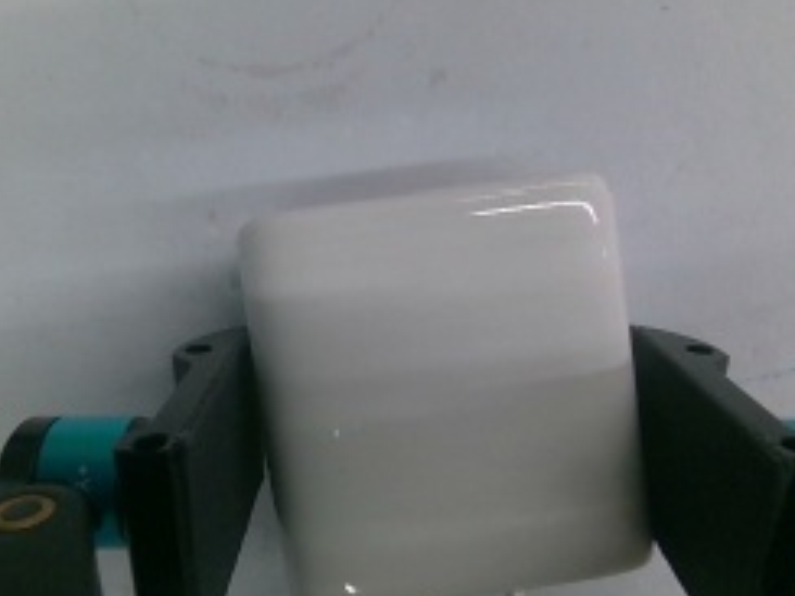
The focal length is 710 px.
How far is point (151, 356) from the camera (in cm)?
10.8
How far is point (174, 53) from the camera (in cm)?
10.6
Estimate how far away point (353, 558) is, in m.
0.089
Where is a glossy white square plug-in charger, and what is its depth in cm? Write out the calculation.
Location: (438, 311)
Edge pixels: (420, 197), (475, 590)
Size in the image = √((475 − 420)² + (590 − 197)²) = 397 px
Real size ≈ 5.0 cm
Distance from the camera = focal length × real size ÷ size in the image = 710 × 5.0 ÷ 397 = 8.9 cm
